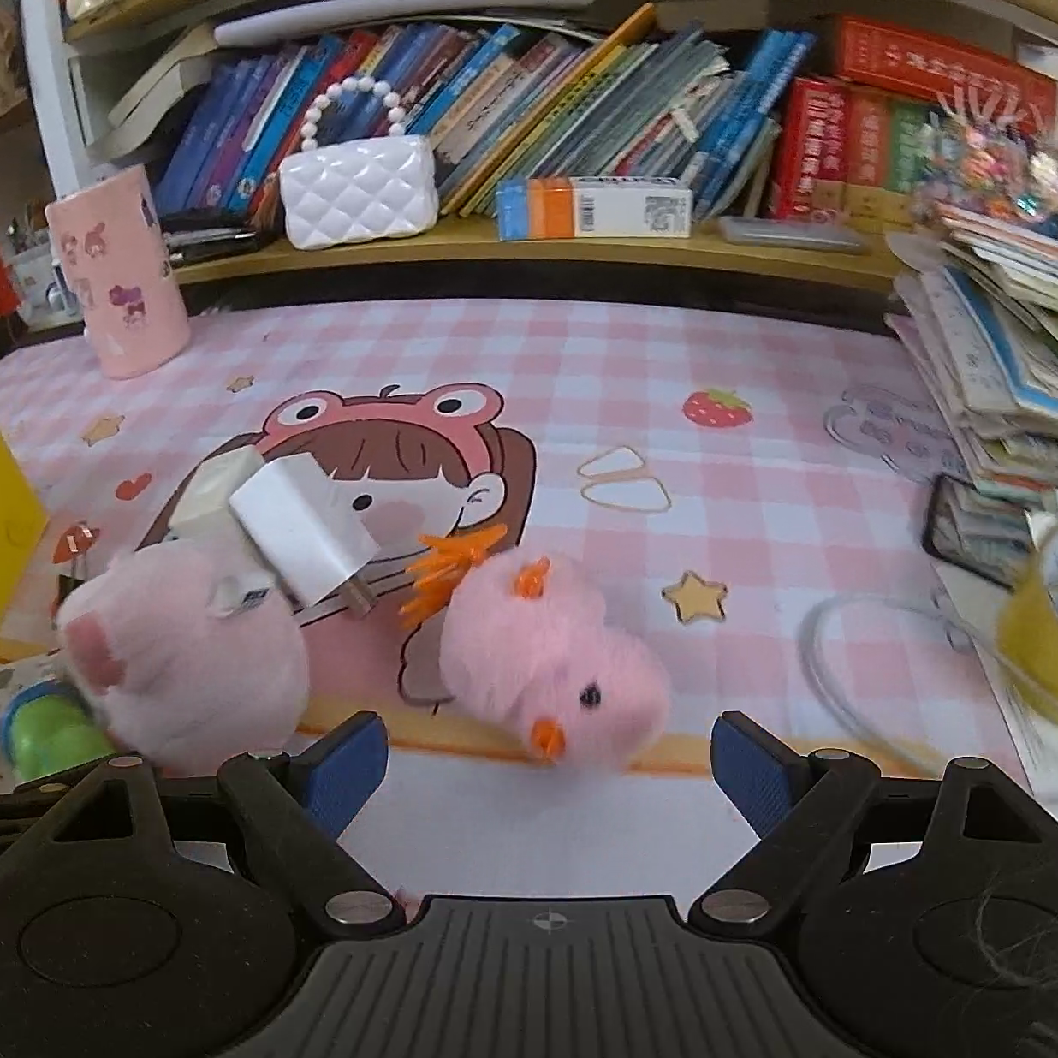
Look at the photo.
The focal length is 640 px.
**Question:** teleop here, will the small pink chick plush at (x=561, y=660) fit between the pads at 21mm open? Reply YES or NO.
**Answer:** NO

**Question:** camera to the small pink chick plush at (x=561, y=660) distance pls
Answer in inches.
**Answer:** ~6.8in

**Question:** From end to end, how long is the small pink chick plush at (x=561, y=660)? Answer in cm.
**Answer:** ~7.2cm

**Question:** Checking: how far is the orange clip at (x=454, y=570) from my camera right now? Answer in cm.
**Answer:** ~20.8cm

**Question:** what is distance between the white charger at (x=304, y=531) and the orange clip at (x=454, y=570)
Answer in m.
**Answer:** ~0.055m

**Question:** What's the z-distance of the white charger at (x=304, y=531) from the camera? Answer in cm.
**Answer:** ~20.9cm

